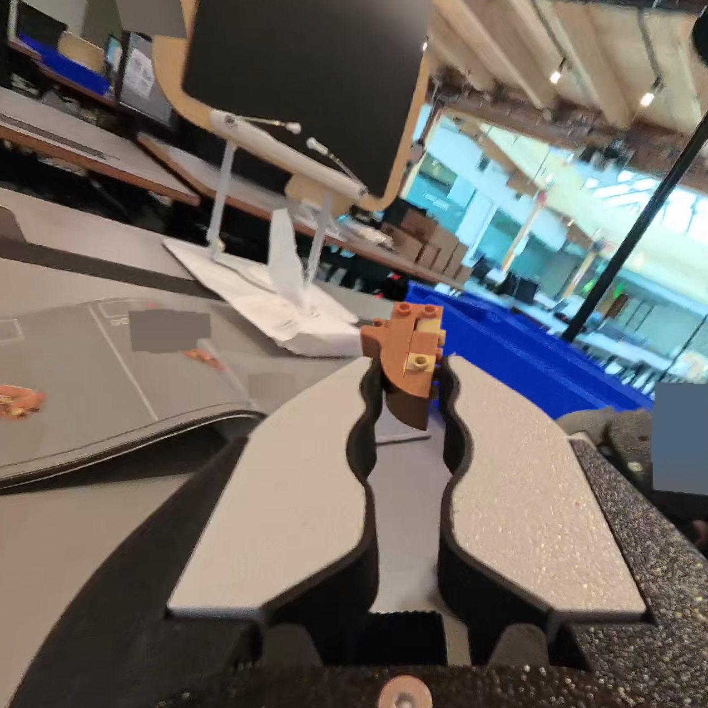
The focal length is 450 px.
[request] What depth does the camera see the dark board at (305, 10) at (cm)?
[reply] 57.7
[request] Depth reading at the spot at pixel (143, 143) (cm)?
[reply] 214.9
[request] In the actual world, the blue bin at (513, 351) is how far from the dark board at (305, 10) (cm)?
[reply] 47.0
[request] The grey table at (21, 559) and the blue bin at (513, 351): which one is nearer to the camera?
[reply] grey table
[request] How far off is the open grey booklet at (79, 386) from the small brown brick assembly at (406, 363) (cm)?
[reply] 19.1
